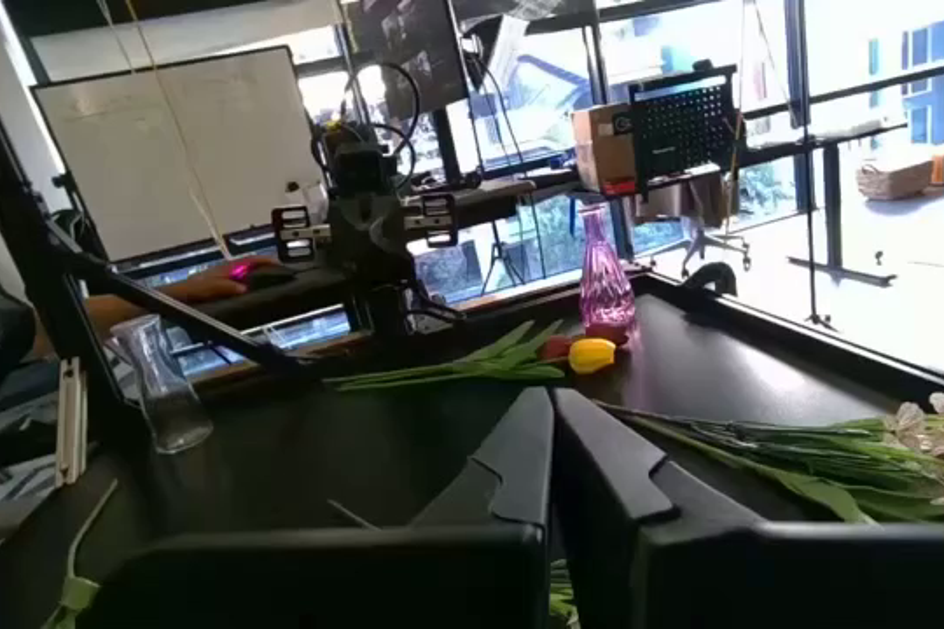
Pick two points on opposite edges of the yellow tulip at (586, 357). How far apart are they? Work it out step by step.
Physical size ≈ 4.6 cm
Edge pixels: (569, 357), (614, 357)
Size in the image = 614 − 569 = 45 px
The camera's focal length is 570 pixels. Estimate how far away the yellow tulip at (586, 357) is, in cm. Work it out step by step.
Depth = focal length × physical size ÷ size in the image = 570 × 4.6 ÷ 45 = 58.3 cm
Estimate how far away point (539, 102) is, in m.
3.447
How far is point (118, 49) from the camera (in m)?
2.837
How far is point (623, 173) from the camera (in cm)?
239.9
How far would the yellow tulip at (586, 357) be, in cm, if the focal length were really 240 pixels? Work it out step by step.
Depth = focal length × physical size ÷ size in the image = 240 × 4.6 ÷ 45 = 24.5 cm
